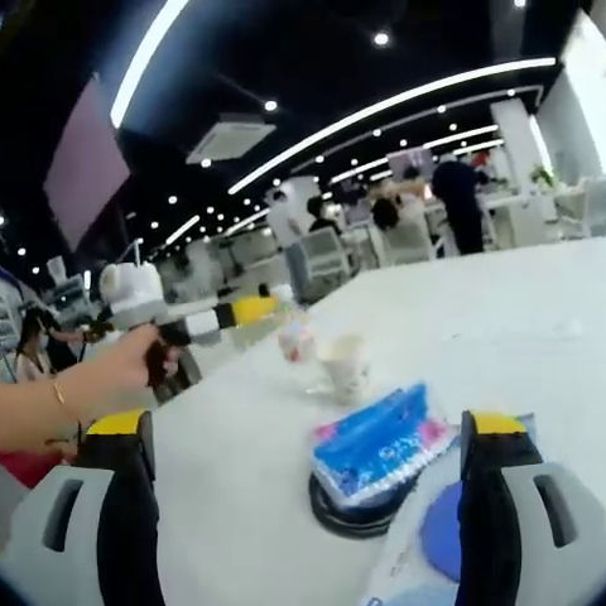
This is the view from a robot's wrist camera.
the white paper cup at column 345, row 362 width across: 5.3 cm
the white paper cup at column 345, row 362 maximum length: 9.1 cm
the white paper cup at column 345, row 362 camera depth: 32.9 cm
